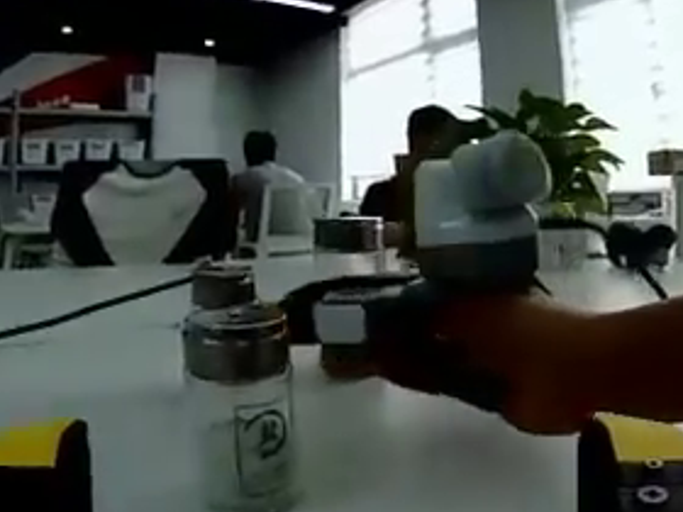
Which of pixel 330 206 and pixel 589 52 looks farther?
pixel 330 206

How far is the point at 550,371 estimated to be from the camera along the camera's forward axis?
0.708 feet

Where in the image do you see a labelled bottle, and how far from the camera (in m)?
[245, 410], 0.191 m

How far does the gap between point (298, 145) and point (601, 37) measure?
3257mm

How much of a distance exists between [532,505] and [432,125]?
65.58 inches

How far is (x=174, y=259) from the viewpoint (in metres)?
1.17

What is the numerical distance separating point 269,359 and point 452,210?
11.8cm

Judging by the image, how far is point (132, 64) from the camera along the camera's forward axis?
4.81 meters

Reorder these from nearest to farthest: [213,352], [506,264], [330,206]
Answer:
[213,352], [506,264], [330,206]

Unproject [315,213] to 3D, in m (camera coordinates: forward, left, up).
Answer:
(2.923, 0.146, 0.243)

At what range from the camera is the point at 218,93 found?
5.17 m

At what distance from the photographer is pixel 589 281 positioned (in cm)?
79.3

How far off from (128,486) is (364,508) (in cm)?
11.1

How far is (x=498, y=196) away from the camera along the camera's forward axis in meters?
0.24

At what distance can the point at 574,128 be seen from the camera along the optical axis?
0.95 meters

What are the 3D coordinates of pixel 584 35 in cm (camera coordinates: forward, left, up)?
(241.0, -134.7, 118.1)

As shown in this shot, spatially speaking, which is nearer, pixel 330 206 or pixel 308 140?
pixel 330 206

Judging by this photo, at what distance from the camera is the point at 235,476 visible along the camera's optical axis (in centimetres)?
19.3
